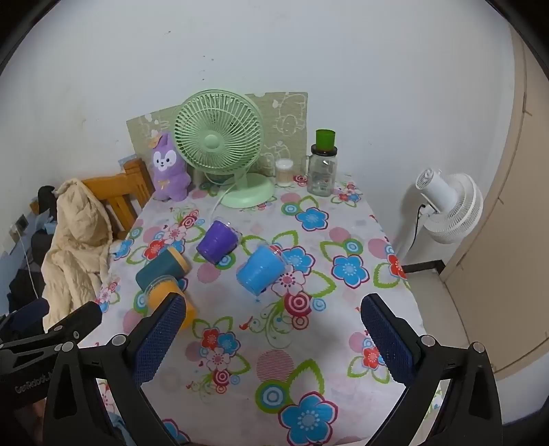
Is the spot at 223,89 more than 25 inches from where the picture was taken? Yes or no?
No

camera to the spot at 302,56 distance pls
Roughly 16.9 inches

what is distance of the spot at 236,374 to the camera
Roughly 10.7 inches

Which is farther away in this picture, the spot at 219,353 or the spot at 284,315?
The spot at 284,315

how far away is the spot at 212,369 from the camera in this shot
Roughly 10.9 inches

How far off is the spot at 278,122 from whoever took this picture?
Roughly 22.7 inches

